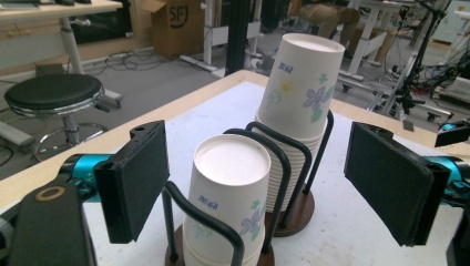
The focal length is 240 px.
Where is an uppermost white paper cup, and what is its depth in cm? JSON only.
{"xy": [294, 106], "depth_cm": 20.6}
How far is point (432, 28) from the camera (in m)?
1.315
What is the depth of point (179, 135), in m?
0.413
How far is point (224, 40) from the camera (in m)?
2.228
